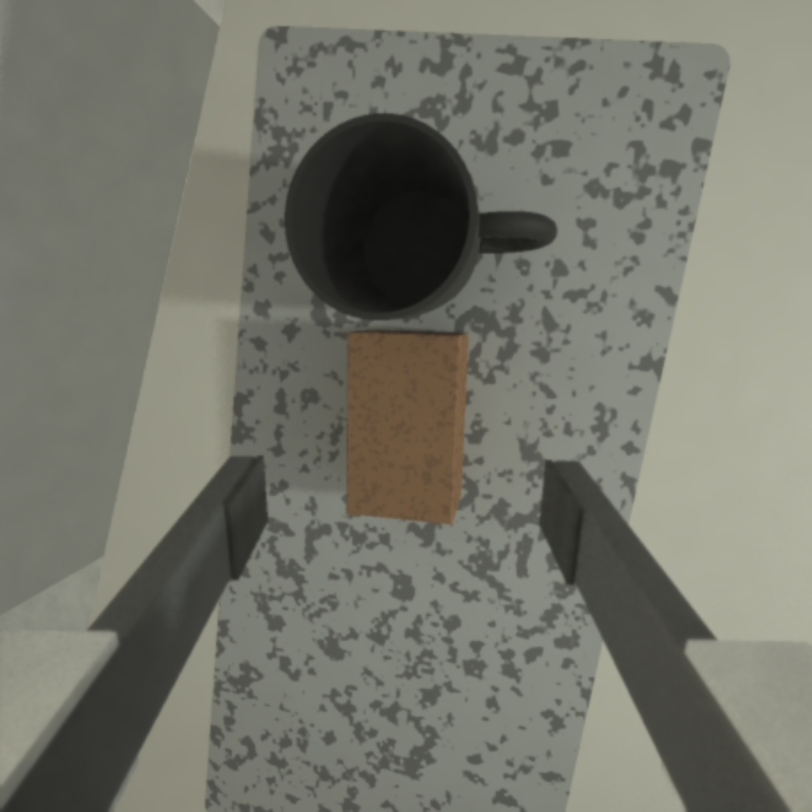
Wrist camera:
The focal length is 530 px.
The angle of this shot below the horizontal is 75 deg.
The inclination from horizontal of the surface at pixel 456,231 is 0 deg.
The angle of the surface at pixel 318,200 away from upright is 2 deg.
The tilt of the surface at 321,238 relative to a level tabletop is 87 deg.
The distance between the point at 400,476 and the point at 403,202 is 0.15m.
